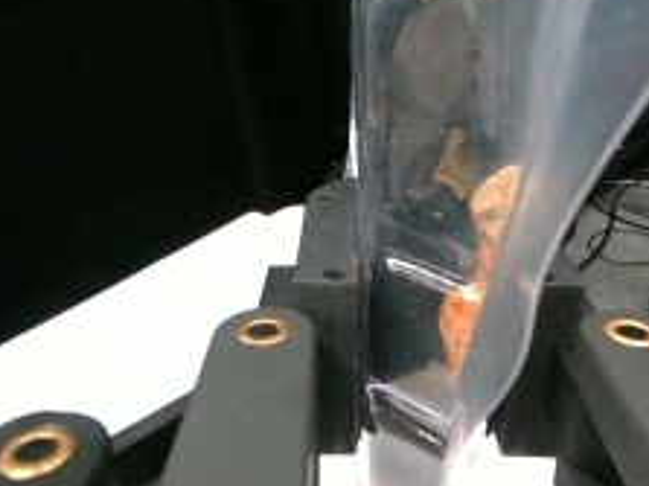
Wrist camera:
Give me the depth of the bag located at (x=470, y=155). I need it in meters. From the viewpoint of this photo, the bag located at (x=470, y=155) is 0.074 m away.
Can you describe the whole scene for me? A dark gripper with brass-coloured rings is around a clear plastic item that has orange and tan shapes on or inside it. A white surface lies behind it on the left, with a black background above. Some dark cables are visible on the right.
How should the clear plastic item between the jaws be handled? Grip it gently so the thin plastic isn't crushed or torn.
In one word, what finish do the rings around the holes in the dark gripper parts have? Metallic
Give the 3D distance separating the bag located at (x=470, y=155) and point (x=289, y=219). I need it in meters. The direct distance between the bag located at (x=470, y=155) and point (x=289, y=219) works out to 0.557 m.
